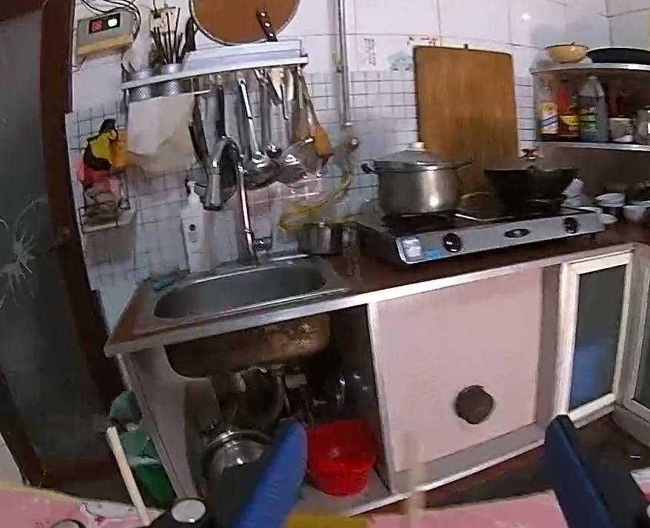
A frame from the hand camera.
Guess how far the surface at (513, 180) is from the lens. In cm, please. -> It's roughly 130.2 cm from the lens.
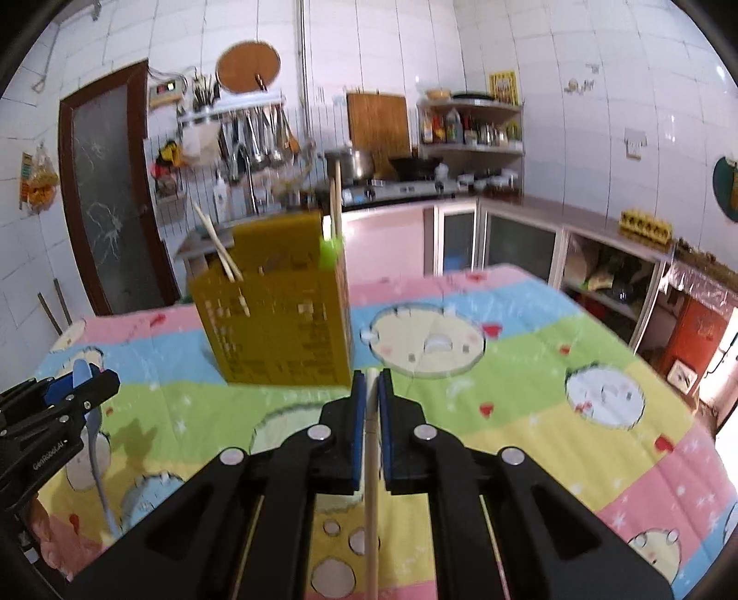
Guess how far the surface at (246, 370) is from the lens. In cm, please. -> It's roughly 28.6 cm from the lens.
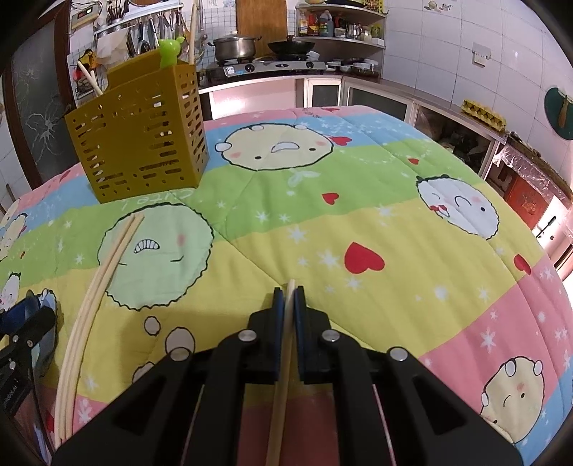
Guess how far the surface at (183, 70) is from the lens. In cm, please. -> It's roughly 15.0 cm from the lens.
